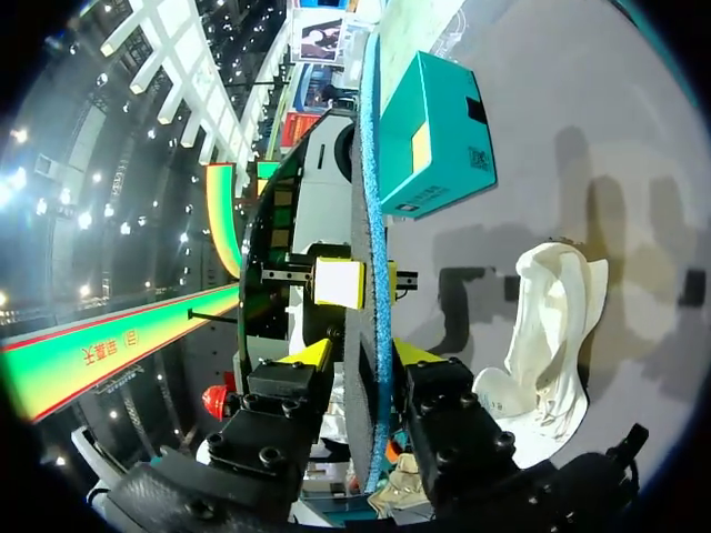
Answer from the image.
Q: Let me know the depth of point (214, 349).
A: 18.5 ft.
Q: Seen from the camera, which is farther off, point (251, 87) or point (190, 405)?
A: Point (251, 87).
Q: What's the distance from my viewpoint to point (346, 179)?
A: 8.8 ft.
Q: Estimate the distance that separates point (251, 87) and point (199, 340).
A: 27.9 ft.
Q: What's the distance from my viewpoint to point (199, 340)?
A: 18.1 ft.
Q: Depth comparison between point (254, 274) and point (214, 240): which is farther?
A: Point (214, 240).
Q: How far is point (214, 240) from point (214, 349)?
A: 10.9 ft.
